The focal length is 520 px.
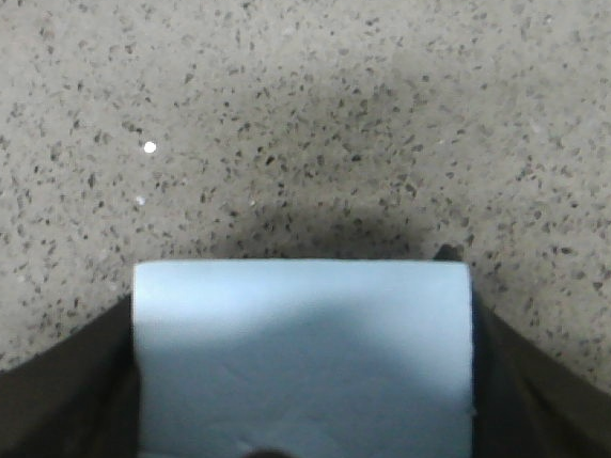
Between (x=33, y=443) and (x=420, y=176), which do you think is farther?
(x=420, y=176)

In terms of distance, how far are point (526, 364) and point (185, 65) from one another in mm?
125

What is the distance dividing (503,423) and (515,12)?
126 mm

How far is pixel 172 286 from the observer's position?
0.303ft

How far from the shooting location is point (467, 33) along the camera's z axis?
0.513ft

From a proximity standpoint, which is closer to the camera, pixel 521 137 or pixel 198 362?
pixel 198 362

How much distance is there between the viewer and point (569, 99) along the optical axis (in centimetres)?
15.3

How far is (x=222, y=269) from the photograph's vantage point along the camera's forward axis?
9.2 cm

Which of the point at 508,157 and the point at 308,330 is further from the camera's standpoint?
the point at 508,157

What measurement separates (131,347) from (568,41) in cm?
14.8

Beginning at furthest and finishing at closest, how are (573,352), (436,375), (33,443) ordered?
(573,352) > (436,375) > (33,443)

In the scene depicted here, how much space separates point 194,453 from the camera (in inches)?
3.54

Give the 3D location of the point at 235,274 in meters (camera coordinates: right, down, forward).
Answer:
(-0.012, 0.008, 0.092)

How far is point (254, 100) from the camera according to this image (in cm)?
15.6

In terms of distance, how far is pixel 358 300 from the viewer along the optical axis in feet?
0.30

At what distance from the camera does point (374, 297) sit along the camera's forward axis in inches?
3.58

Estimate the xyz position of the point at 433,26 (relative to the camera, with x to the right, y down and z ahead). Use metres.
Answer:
(0.039, -0.062, 0.157)

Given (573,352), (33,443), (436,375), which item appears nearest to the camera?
(33,443)

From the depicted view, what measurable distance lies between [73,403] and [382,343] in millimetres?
48

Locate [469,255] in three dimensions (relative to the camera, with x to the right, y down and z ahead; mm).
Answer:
(47, 8, 149)

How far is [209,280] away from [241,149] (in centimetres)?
7.1

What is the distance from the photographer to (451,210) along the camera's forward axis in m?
0.15

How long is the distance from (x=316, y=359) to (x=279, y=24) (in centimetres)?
11.0
